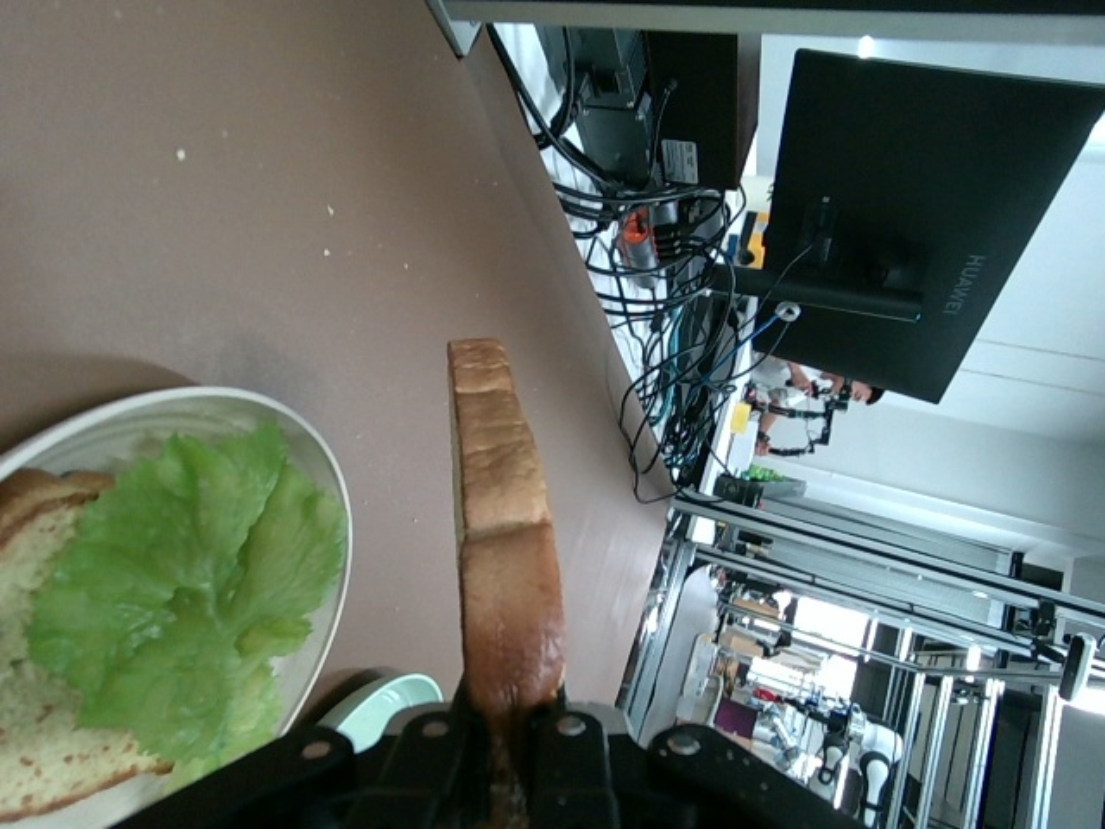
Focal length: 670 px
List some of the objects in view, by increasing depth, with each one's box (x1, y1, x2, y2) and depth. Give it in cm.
- white plate: [0, 387, 352, 829]; 22.2 cm
- green lettuce leaf: [28, 425, 345, 775]; 25.4 cm
- light green bowl: [319, 674, 444, 753]; 43.6 cm
- black computer monitor: [739, 50, 1105, 402]; 86.3 cm

